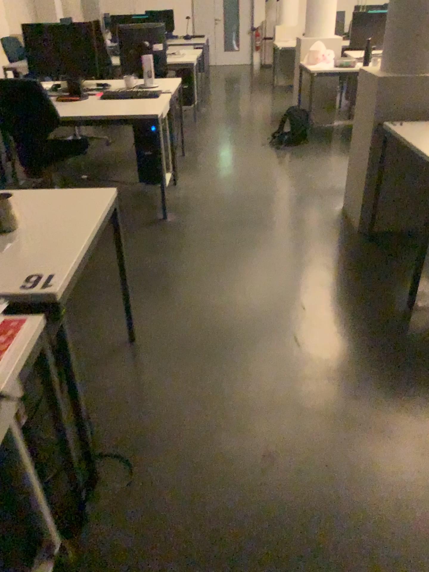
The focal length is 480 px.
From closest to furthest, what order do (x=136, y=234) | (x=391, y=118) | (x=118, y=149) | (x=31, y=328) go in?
(x=31, y=328) < (x=391, y=118) < (x=136, y=234) < (x=118, y=149)

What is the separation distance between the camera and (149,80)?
3.97m

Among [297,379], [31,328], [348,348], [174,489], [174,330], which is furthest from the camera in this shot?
[174,330]

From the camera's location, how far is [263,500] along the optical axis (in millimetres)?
1489

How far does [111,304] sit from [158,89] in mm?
2047

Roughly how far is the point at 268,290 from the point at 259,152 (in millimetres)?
2689

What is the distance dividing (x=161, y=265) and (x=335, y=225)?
129cm

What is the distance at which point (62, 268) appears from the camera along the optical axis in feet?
4.27

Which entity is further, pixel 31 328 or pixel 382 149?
pixel 382 149

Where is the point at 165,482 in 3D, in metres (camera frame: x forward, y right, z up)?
(1.56, -0.16, -0.66)

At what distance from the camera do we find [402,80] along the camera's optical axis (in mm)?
2734

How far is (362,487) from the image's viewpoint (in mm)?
1523

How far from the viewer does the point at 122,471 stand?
5.24ft

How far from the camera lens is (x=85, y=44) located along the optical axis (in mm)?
3740

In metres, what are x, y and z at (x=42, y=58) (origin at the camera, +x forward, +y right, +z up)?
(3.52, -1.26, 1.64)

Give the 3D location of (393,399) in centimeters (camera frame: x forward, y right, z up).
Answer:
(185, 70, -47)

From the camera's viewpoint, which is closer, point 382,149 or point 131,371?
point 131,371

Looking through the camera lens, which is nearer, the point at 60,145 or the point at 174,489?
the point at 174,489

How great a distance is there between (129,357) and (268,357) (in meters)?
0.61

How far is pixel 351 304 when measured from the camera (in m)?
2.45

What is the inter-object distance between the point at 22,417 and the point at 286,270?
6.33 feet

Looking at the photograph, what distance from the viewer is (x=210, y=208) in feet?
12.0

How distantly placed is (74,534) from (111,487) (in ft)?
0.57
